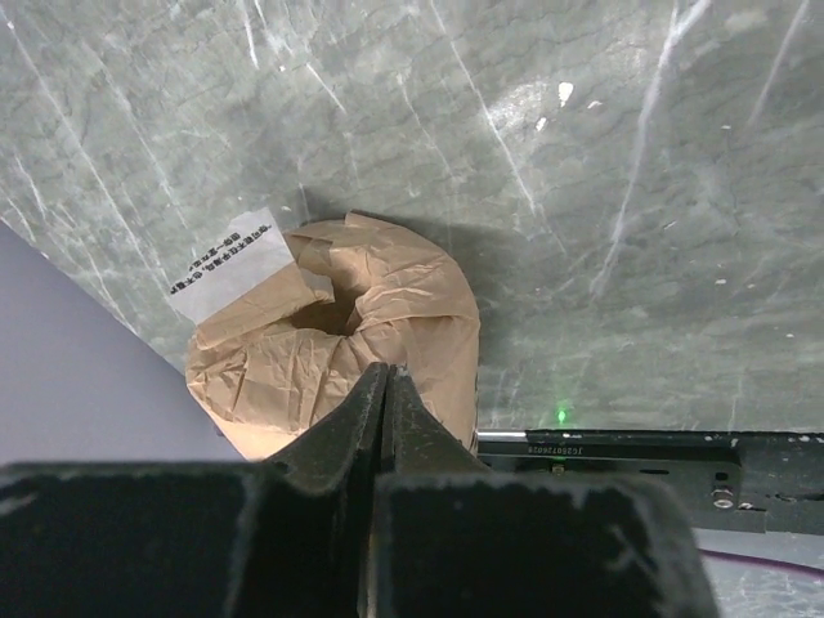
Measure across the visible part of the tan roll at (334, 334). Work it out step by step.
True span ≈ 9.7 cm
Edges: (192, 338), (479, 331)
Span in pixels = √((479 - 192)² + (338 - 331)²) = 287 px
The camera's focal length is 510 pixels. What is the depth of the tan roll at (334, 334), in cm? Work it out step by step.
Distance from the camera = focal length · true span / span in pixels = 510 · 9.7 / 287 = 17.2 cm
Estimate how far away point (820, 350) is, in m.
0.213
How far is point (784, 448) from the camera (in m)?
0.269
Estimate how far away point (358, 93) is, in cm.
17.5
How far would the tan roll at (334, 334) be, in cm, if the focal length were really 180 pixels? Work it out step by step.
Distance from the camera = focal length · true span / span in pixels = 180 · 9.7 / 287 = 6.1 cm
